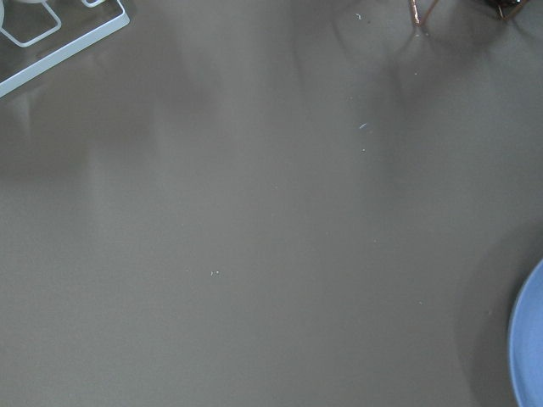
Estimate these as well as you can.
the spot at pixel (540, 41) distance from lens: 15 inches
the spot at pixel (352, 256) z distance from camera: 14 inches
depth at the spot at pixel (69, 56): 15 inches
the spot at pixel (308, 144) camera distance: 14 inches
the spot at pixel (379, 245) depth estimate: 14 inches
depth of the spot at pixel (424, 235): 14 inches
